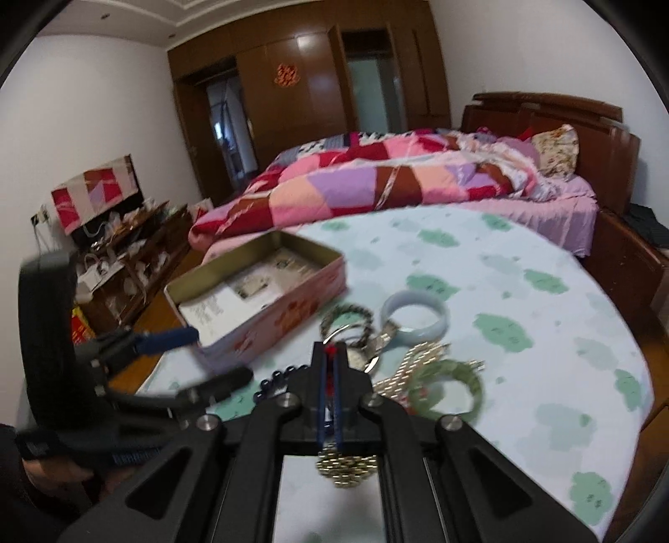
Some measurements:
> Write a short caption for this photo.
A black gripper reaches over bracelets and an open box on a round table in a bedroom.
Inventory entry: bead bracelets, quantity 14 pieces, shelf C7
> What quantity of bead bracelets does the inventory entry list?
The entry lists 14 pieces.
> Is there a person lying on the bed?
No, nobody is there.
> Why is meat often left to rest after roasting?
Resting helps the meat keep more of its juices when it is cut.
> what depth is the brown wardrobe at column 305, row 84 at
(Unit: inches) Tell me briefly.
Maybe 95.7 inches.
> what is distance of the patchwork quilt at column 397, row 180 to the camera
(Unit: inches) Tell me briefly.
It's roughly 34.2 inches from the lens.
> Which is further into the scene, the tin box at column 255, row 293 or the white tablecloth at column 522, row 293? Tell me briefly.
The tin box is further away.
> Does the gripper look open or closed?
The gripper looks closed, with its fingertips together.
